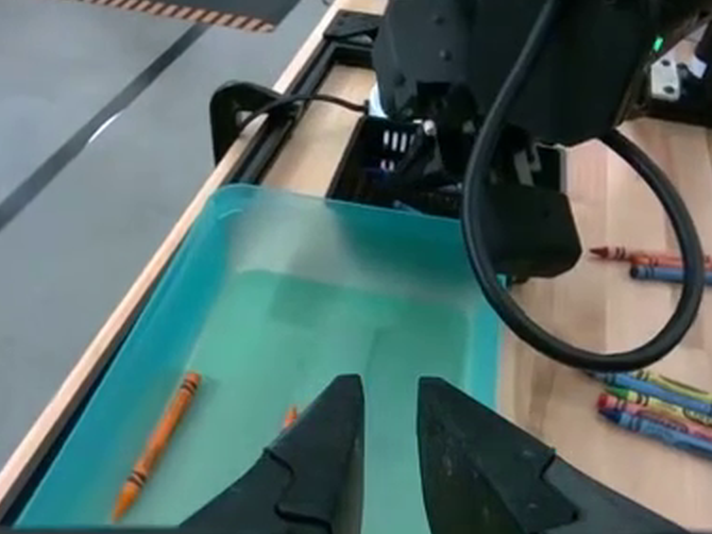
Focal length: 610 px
- TCP correction for the orange crayon seen at column 155, row 440 (centimetres): left 11 and down 13
- fingertip-to-teal tray seen at column 276, row 329 lateral offset (centimetres): left 5
- gripper approach distance the teal tray seen at column 276, row 329 (centimetres): 27
- gripper approach distance the orange crayon seen at column 155, row 440 (centimetres): 19
